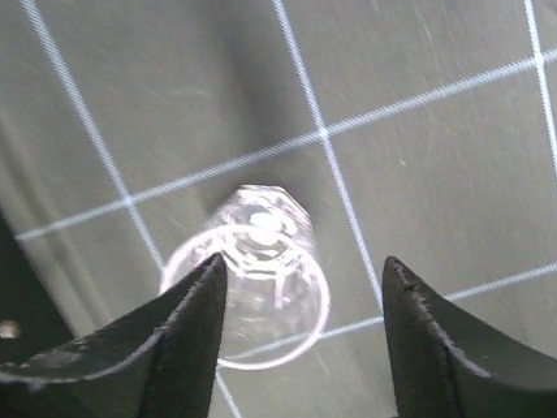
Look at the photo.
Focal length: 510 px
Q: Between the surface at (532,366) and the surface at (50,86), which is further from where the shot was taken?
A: The surface at (50,86)
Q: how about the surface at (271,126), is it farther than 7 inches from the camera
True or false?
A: True
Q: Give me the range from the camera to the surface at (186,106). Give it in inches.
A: 10 inches
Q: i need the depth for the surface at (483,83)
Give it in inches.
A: 9 inches
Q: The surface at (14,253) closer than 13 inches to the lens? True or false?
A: True
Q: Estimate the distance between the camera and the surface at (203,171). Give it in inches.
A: 10 inches
